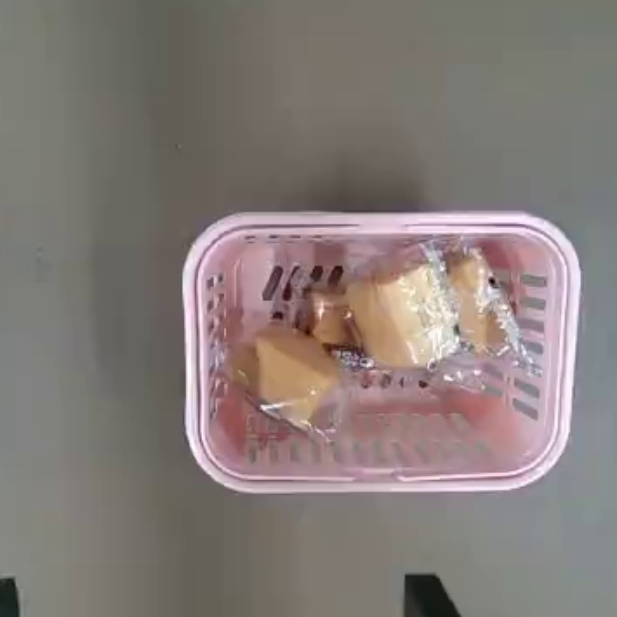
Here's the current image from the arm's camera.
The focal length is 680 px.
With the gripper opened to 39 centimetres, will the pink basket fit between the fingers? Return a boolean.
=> True
